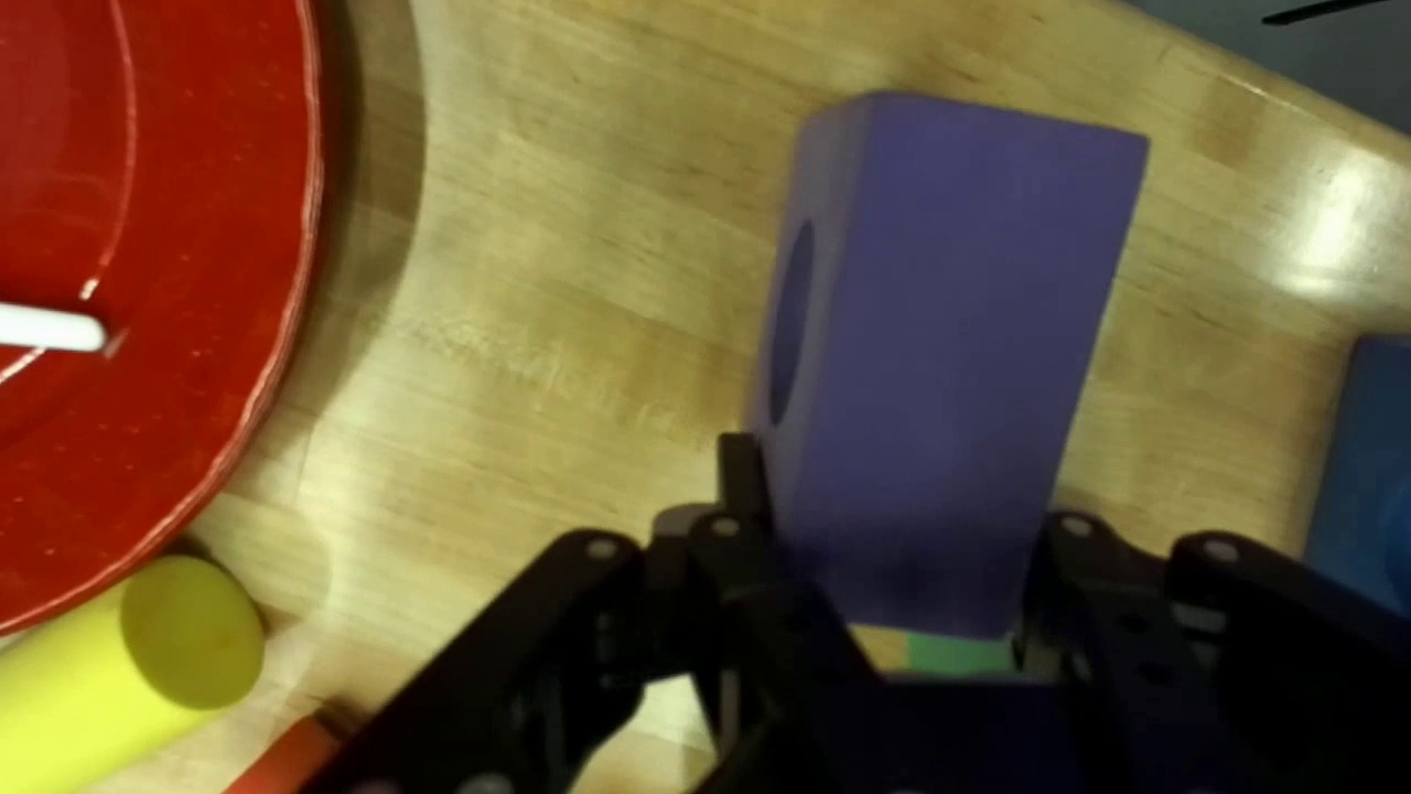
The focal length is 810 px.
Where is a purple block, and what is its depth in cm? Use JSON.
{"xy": [970, 331], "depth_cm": 11.1}
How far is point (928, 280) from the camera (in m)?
0.11
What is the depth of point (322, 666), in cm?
21.0
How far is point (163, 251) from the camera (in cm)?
16.9
